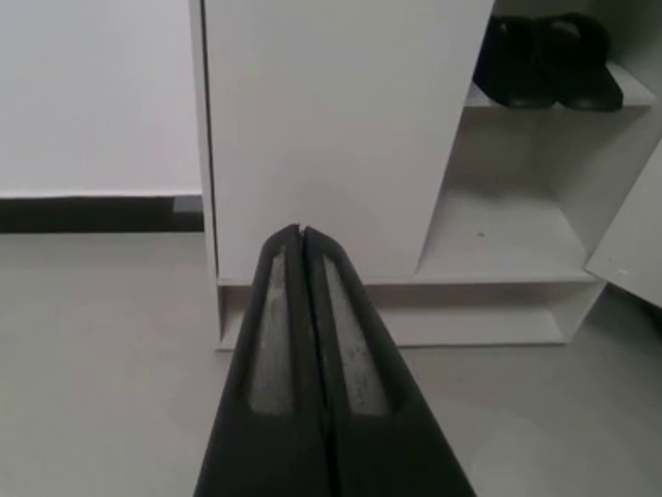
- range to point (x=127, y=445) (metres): 0.74
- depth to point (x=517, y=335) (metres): 0.95
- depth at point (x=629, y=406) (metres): 0.90
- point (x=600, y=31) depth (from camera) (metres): 0.78
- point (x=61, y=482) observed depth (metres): 0.69
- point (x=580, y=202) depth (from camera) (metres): 0.90
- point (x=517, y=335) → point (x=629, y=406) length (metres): 0.19
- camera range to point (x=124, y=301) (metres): 0.91
